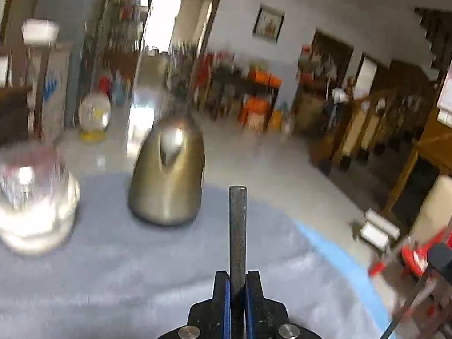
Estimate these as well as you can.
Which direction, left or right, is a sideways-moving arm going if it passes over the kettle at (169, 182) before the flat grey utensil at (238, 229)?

right

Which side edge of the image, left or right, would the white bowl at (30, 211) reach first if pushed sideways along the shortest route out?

left

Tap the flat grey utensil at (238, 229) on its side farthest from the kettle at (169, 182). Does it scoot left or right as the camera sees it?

left

